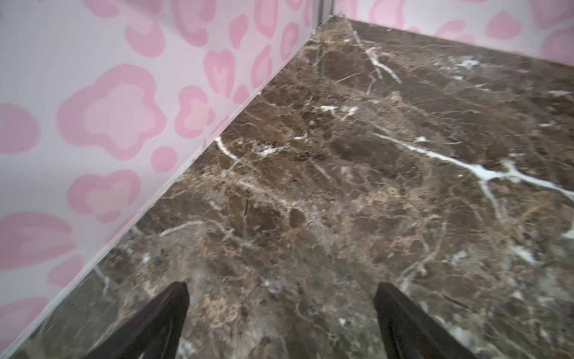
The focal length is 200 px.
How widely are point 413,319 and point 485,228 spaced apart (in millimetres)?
155

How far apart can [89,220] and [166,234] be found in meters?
0.096

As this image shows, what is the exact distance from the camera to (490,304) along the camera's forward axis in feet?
0.462

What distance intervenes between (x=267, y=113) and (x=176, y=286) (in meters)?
0.211

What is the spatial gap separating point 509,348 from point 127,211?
1.154 feet

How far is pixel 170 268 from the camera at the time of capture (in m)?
0.176

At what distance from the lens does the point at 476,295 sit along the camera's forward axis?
144 mm

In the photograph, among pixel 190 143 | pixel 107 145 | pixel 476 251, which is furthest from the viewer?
pixel 190 143

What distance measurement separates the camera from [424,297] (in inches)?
5.77

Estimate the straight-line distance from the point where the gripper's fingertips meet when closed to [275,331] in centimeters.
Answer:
7.4

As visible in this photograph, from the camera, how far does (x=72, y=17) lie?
14.9 cm

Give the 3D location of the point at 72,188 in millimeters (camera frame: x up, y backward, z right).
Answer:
(-8, -190, -197)

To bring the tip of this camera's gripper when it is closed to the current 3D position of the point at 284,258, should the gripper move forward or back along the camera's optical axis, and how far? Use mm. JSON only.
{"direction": "forward", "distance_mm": 75}

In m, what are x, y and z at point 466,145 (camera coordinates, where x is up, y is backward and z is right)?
(0.032, -0.203, 0.189)

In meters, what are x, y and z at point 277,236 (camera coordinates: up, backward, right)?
(-0.048, -0.180, -0.003)

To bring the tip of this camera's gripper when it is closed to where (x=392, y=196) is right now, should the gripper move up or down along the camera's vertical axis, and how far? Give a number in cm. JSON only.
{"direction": "up", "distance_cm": 3.5}

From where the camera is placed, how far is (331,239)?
0.174 meters

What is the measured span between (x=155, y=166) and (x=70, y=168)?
0.075m

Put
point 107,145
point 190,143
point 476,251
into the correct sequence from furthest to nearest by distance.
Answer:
point 190,143
point 107,145
point 476,251

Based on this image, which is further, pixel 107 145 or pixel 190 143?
pixel 190 143

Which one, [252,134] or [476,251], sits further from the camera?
[252,134]

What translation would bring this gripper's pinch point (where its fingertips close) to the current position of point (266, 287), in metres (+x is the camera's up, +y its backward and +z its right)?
(-0.030, -0.066, -0.011)

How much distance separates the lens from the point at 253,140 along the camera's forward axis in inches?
9.33

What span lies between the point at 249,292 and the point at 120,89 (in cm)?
21.0

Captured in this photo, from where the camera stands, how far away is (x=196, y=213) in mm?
199

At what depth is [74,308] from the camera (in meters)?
0.169

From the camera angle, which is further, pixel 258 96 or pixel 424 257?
pixel 258 96
